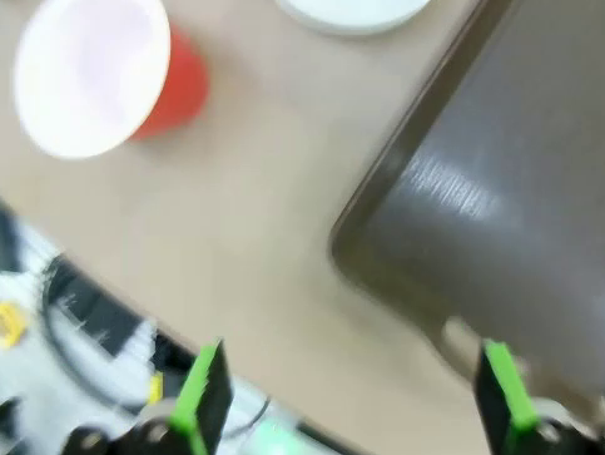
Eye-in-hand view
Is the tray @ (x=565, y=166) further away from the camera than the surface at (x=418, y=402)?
no

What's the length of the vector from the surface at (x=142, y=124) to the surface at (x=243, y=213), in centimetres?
about 11.2 cm

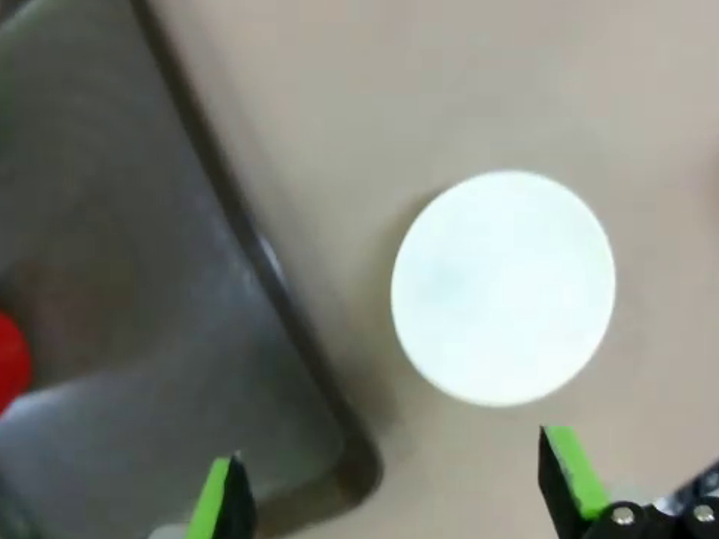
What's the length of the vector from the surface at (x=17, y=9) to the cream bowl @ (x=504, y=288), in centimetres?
about 32.0 cm

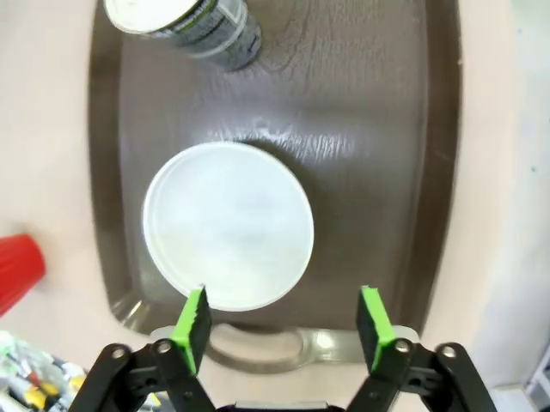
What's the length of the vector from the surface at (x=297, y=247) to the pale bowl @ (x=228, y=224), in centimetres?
about 6.6 cm

